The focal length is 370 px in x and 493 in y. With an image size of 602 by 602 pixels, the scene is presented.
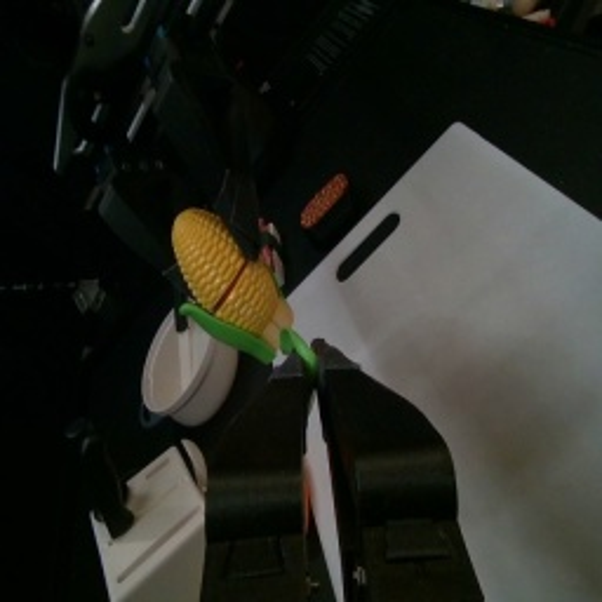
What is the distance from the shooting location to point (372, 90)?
507 millimetres

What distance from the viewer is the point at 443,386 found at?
0.28 metres

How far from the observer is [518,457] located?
238 millimetres

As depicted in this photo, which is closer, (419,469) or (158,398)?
(419,469)

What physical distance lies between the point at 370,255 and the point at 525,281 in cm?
14.6

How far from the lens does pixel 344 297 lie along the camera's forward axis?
380 mm

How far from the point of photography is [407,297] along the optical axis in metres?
0.34

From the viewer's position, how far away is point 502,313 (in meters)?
0.28

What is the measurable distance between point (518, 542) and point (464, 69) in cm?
37.4

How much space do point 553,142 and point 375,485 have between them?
34.7 centimetres

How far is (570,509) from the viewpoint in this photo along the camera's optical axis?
21.4cm

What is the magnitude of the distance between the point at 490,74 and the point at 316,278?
0.25 meters

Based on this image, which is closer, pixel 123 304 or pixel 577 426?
pixel 577 426

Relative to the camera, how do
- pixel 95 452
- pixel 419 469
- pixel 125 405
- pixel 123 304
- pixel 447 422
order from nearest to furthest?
pixel 419 469
pixel 95 452
pixel 447 422
pixel 125 405
pixel 123 304

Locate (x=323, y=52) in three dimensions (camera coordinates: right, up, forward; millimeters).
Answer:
(37, 328, 637)

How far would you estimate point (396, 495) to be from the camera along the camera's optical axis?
7.1 cm

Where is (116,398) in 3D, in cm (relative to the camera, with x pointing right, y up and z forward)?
(-28.5, -10.8, 56.3)

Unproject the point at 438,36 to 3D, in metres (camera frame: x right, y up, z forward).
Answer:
(0.177, 0.261, 0.473)

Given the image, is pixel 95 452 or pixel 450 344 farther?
pixel 450 344

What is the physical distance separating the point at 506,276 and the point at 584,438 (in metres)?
0.10

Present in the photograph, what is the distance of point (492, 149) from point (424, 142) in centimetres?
7.8

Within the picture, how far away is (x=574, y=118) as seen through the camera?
315 millimetres

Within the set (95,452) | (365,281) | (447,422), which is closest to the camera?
(95,452)
